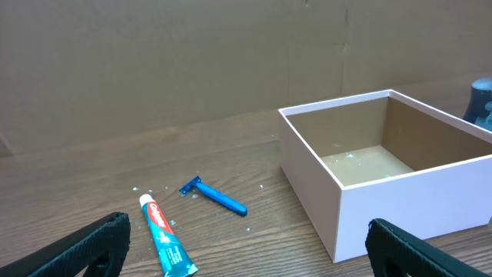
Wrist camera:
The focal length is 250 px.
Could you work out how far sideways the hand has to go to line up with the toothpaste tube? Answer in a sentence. The lateral offset of the toothpaste tube from the gripper fingertips is 73 millimetres to the left.
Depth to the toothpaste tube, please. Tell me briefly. The camera depth at the toothpaste tube is 266 millimetres.
